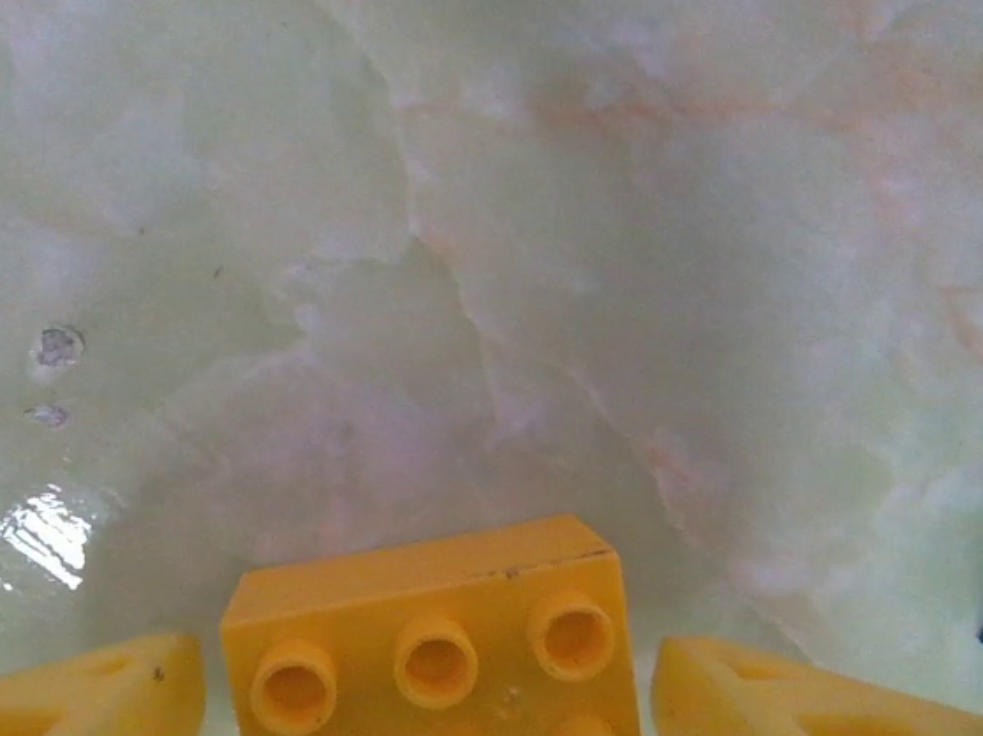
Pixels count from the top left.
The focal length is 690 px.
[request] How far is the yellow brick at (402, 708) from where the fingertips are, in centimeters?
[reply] 1.5
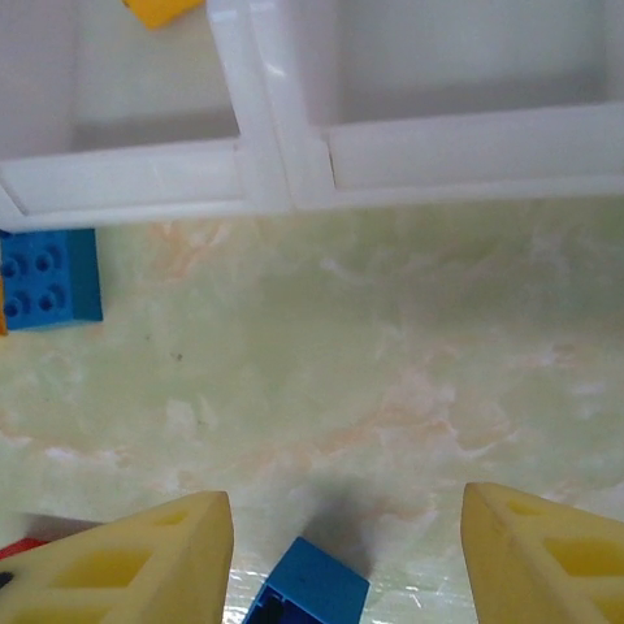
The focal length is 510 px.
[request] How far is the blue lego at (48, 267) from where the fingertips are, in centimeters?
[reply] 17.1
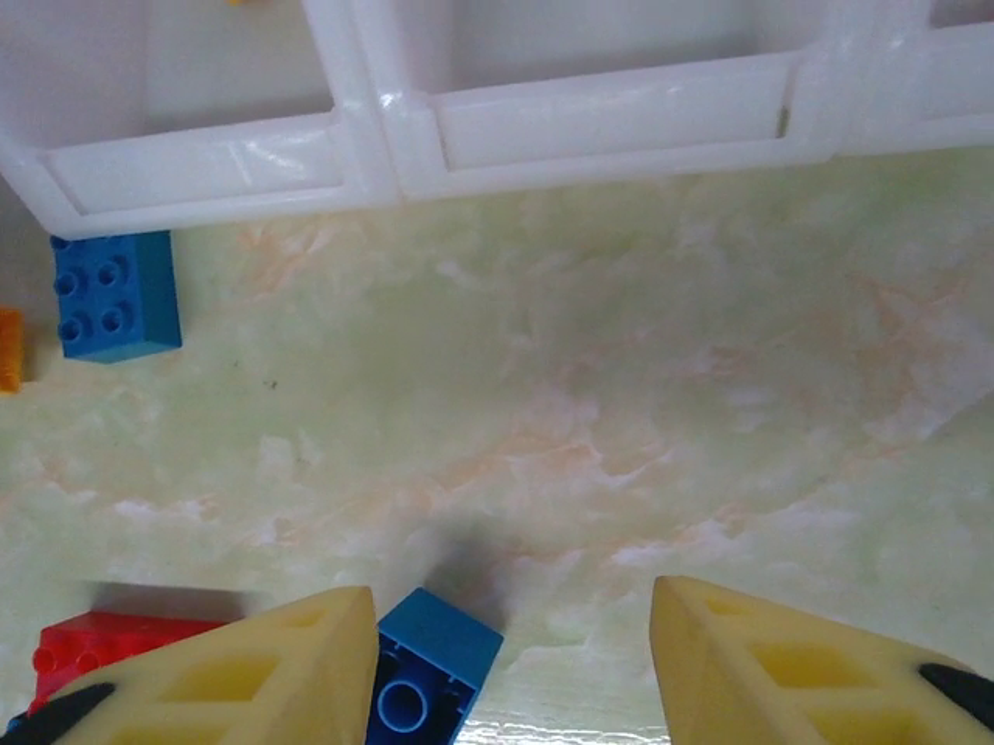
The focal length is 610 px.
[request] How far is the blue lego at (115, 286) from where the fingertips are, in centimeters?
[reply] 18.3
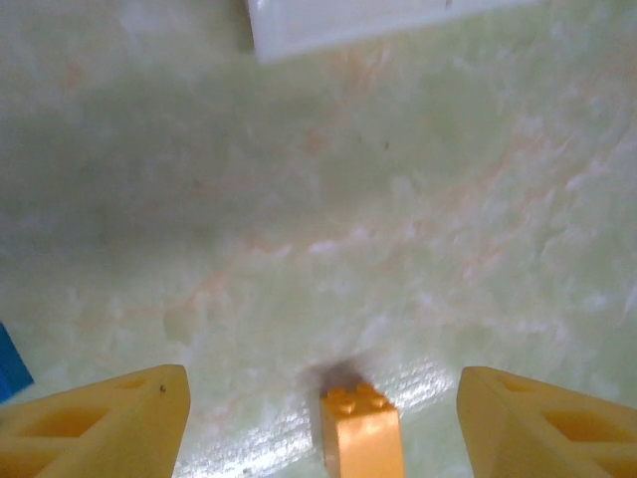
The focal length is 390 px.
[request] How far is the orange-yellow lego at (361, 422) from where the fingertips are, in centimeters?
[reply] 10.5
